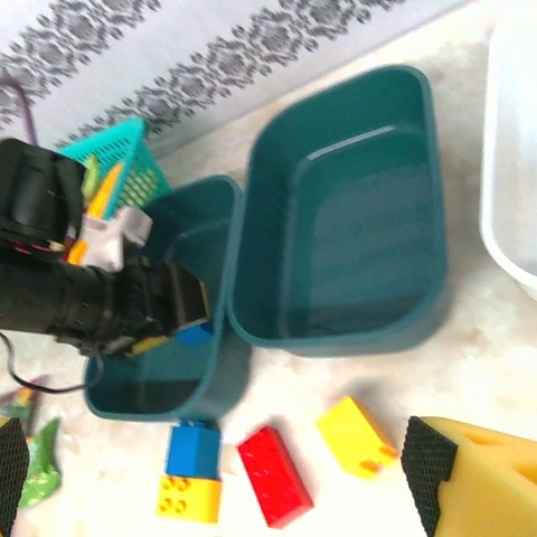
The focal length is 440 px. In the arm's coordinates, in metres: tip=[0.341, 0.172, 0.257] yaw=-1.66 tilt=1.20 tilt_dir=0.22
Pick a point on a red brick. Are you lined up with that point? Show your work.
Red brick: pixel (272, 476)
Spot straight below the gripper: (480, 535)
Gap right in the image ≈ -0.119 m
Gap up in the image ≈ 0.045 m
Image right, in the arm's axes = (cos(yaw), sin(yaw)) = (cos(-1.66), sin(-1.66)) = (-0.089, -0.996)
Image up, in the arm's axes = (-sin(yaw), cos(yaw)) = (0.996, -0.089)
Move = gap right × image right + gap up × image up = -0.119 × (-0.089, -0.996) + 0.045 × (0.996, -0.089) = (0.055, 0.115) m
Target = tip + move = (0.341, 0.172) + (0.055, 0.115) = (0.396, 0.287) m
Length of the move = √(0.055² + 0.115²) = 0.127 m
Lined up (within 0.02 m)? 0.127 ≥ 0.02, so no
